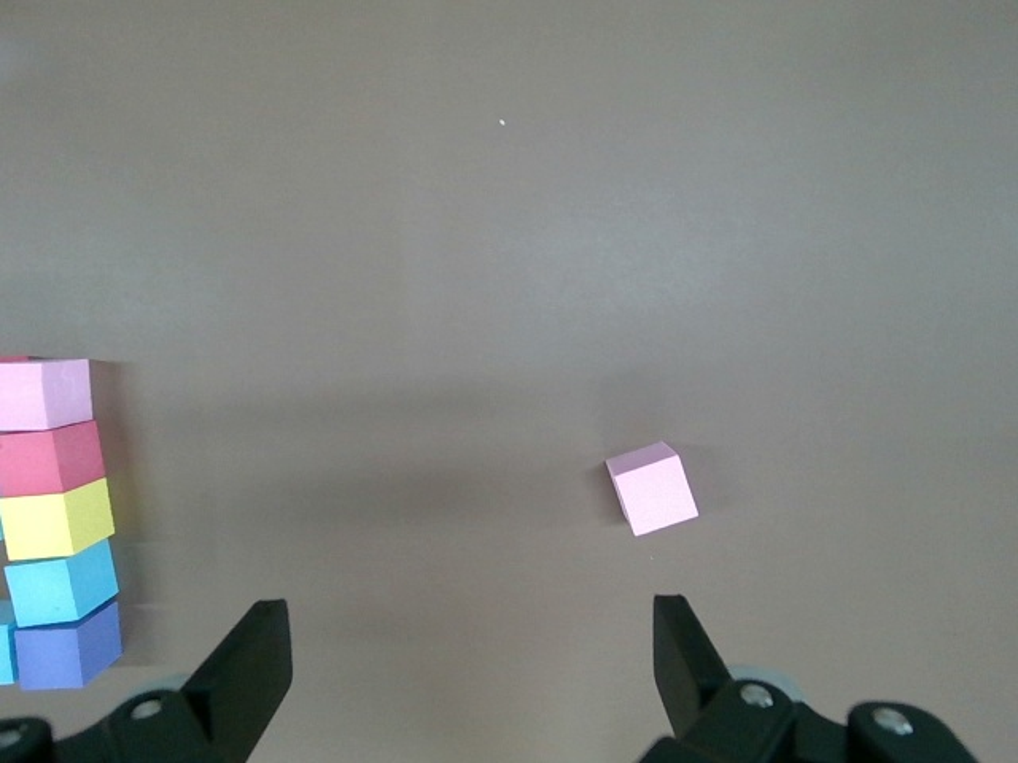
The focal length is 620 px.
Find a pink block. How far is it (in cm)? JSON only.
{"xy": [652, 488], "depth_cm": 55.2}
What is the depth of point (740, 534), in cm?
61.7
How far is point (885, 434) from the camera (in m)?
0.60
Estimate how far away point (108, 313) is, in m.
0.61
